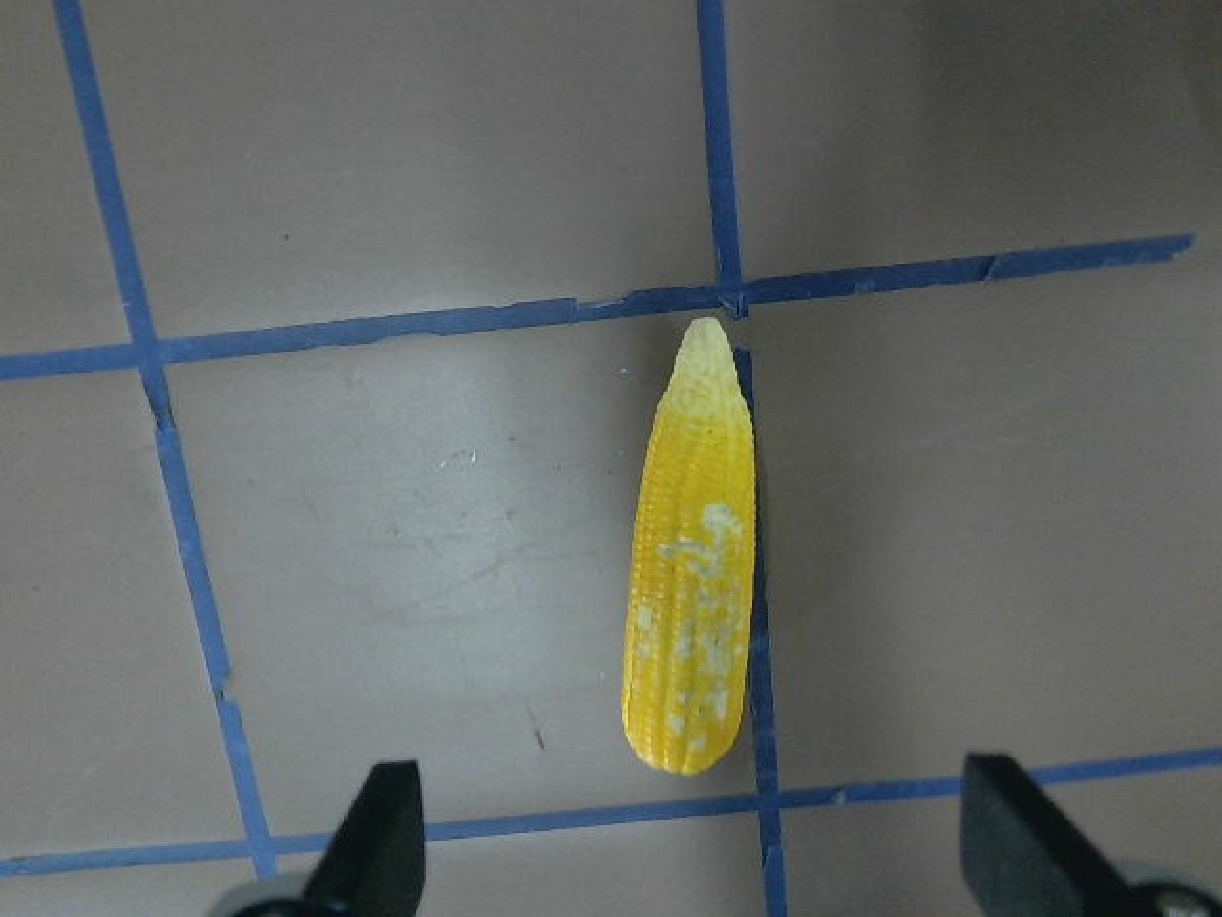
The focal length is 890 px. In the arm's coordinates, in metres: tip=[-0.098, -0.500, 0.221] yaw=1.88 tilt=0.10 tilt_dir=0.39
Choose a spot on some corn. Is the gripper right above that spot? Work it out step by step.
Corn: pixel (694, 539)
Spot straight below the gripper: (647, 511)
Error right in the picture ~ 0.017 m
Error up in the picture ~ -0.010 m
Picture right, in the arm's axes = (cos(yaw), sin(yaw)) = (cos(1.88), sin(1.88)) = (-0.304, 0.953)
Picture up, in the arm's axes = (-sin(yaw), cos(yaw)) = (-0.953, -0.304)
Move = error right * picture right + error up * picture up = 0.017 * (-0.304, 0.953) + (-0.010) * (-0.953, -0.304) = (0.004, 0.019) m
Goal = tip + move = (-0.098, -0.500) + (0.004, 0.019) = (-0.094, -0.481) m
Distance to move = sqrt(0.004**2 + 0.019**2) = 0.019 m
Lined up (within 0.02 m)? 0.019 < 0.02, so yes
